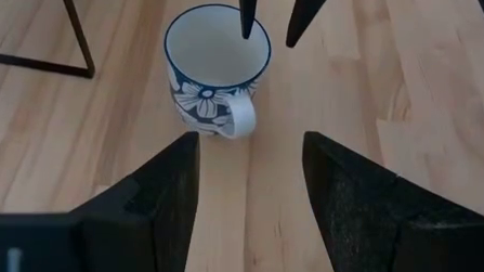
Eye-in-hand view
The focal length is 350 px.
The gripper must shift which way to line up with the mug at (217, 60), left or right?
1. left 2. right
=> 1
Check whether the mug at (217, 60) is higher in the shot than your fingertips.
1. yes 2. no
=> 1
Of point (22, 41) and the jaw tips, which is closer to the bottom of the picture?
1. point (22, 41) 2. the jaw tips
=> 2
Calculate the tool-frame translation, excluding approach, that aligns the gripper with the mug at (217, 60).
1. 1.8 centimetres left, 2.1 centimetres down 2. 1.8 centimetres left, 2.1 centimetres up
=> 1
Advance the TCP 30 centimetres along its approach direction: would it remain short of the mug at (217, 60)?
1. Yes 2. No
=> 2
